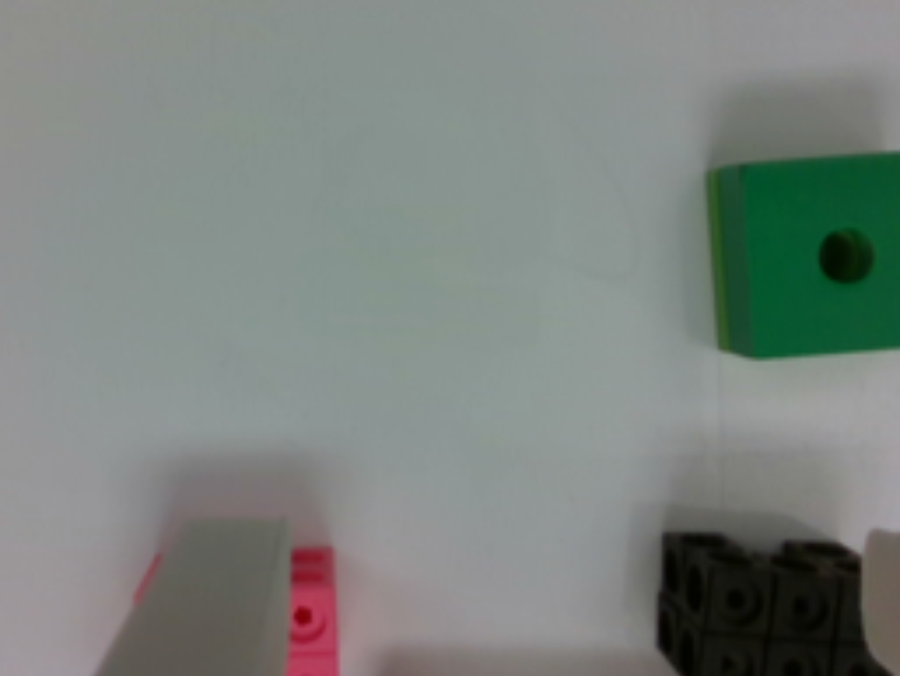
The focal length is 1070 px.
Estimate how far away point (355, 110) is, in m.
0.35
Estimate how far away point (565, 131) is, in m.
0.35
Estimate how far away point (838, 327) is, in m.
0.32
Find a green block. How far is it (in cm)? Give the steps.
Location: (803, 229)
Opposite edges: (802, 163), (815, 352)
Size in pixels = √((815 − 802)² + (352 − 163)²) = 189 px
Real size ≈ 5.6 cm
Distance = focal length × real size ÷ size in pixels = 1070 × 5.6 ÷ 189 = 31.7 cm
